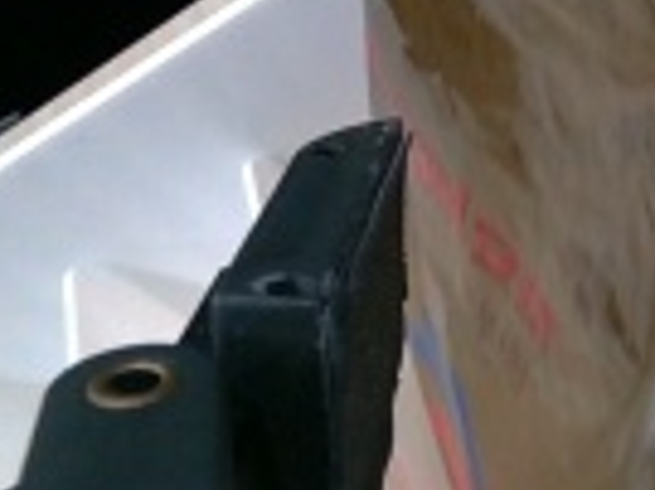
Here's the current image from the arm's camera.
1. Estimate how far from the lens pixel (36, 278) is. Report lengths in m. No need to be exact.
0.27 m.
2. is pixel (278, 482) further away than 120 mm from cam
No.
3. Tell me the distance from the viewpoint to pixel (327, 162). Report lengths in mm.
94 mm.
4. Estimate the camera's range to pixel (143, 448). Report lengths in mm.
67 mm.
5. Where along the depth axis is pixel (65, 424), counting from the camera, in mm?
70 mm.
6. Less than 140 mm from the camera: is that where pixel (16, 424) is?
No.
